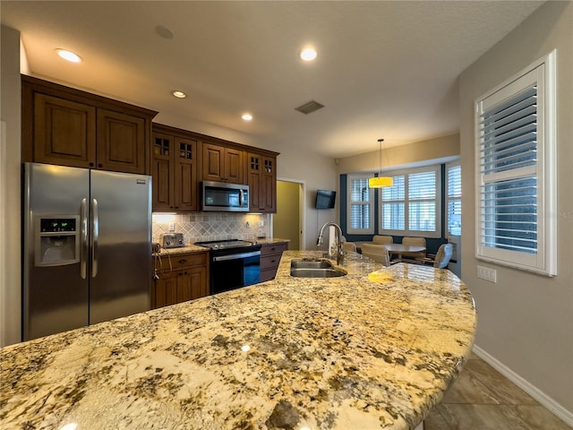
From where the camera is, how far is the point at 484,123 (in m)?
2.14

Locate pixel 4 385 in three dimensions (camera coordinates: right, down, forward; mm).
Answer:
(-661, 399, 552)

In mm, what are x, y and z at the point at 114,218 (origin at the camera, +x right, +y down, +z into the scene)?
(-1618, 29, 2215)

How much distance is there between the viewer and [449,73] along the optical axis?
7.91ft

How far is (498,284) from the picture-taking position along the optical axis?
2.02 metres

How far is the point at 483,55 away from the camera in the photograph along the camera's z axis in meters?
2.14

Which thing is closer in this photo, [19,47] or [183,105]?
[19,47]

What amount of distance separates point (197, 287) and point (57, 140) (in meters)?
2.01

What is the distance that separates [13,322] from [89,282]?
0.52m

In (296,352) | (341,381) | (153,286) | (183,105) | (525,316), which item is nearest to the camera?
(341,381)

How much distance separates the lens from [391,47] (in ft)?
6.63

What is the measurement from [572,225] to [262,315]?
2029 millimetres

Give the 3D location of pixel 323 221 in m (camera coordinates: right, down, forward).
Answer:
(0.90, 0.16, 5.74)

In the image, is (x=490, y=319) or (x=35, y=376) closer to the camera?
(x=35, y=376)

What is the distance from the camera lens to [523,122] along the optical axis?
5.92ft

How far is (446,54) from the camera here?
83.4 inches

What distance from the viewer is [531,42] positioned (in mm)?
1748

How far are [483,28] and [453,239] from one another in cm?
398

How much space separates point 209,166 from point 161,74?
1268mm

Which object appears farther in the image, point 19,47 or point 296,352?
point 19,47

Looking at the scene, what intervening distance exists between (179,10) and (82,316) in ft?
8.54

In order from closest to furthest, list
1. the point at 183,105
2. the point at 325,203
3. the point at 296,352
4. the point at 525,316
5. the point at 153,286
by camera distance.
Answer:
the point at 296,352, the point at 525,316, the point at 153,286, the point at 183,105, the point at 325,203

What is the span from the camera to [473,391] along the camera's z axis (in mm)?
1769
